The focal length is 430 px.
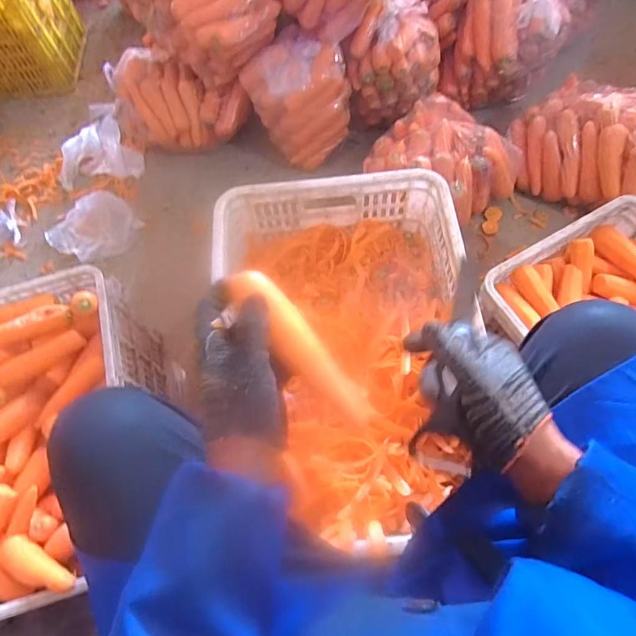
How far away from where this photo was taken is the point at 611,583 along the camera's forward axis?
28.4cm

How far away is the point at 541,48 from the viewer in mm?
1074

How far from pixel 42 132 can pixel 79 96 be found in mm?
194

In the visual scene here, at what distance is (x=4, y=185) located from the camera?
4.179 feet

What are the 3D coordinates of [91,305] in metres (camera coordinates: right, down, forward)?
(-0.390, -0.021, 0.746)

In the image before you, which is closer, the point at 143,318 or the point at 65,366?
the point at 65,366

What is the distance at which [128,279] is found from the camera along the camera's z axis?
1090 millimetres

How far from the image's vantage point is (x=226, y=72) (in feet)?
3.369

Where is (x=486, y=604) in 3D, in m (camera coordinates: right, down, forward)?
(0.093, 0.158, 0.236)

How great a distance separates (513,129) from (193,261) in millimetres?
901

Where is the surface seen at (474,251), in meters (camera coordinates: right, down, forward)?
(0.390, -0.165, 1.066)

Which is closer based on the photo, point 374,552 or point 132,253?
point 374,552

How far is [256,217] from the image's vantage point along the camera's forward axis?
853 mm

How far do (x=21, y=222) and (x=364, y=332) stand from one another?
1045 millimetres

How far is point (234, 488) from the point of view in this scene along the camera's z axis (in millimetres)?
320

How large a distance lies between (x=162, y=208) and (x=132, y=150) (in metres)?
0.236

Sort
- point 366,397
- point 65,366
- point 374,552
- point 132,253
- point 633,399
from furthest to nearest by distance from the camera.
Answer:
1. point 132,253
2. point 65,366
3. point 366,397
4. point 374,552
5. point 633,399

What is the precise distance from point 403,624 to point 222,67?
110.1cm

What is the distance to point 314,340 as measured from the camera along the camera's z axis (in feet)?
1.207

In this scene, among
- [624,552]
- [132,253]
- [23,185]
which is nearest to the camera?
[624,552]

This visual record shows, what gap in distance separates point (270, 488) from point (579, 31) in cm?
163.9

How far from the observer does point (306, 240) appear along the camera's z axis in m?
0.871

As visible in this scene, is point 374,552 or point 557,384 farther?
point 374,552
